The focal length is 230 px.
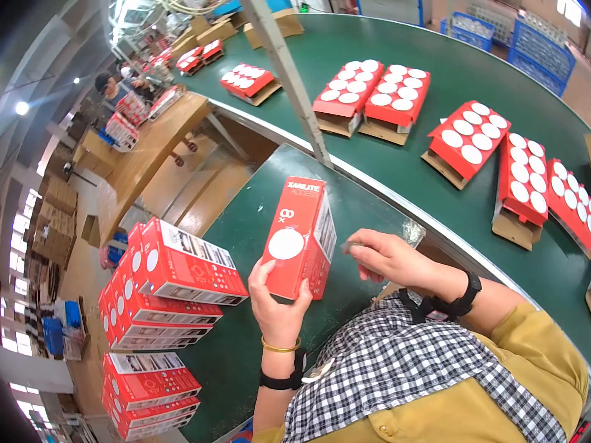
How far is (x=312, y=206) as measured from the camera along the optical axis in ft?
1.093

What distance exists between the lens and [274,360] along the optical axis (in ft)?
1.003

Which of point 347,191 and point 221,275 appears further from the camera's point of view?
point 347,191

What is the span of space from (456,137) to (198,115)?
135.9cm

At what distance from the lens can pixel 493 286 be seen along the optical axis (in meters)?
0.217

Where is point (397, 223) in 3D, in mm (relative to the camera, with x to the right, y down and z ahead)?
(283, 5, 584)

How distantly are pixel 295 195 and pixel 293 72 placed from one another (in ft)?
0.991

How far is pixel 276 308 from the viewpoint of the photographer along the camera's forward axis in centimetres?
30.2

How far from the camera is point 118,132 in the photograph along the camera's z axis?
1.249 m

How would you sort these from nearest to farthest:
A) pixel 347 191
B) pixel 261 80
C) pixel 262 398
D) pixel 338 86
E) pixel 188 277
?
pixel 262 398 < pixel 188 277 < pixel 347 191 < pixel 338 86 < pixel 261 80

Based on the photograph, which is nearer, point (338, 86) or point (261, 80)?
point (338, 86)

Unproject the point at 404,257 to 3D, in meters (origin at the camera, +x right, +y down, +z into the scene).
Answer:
(0.142, 0.047, 0.269)

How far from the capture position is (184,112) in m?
1.301

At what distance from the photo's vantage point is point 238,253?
715mm

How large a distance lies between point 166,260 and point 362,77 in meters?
0.909

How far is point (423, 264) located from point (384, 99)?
66.0 centimetres

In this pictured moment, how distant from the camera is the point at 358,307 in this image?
54.3 cm

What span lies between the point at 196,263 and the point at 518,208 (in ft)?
2.958

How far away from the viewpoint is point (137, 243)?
18.15 inches

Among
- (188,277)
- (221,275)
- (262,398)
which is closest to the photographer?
(262,398)

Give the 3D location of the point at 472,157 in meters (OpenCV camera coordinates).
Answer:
(0.527, -0.195, 0.507)

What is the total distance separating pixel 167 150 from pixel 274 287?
129.4 cm

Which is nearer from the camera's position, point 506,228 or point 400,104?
point 506,228
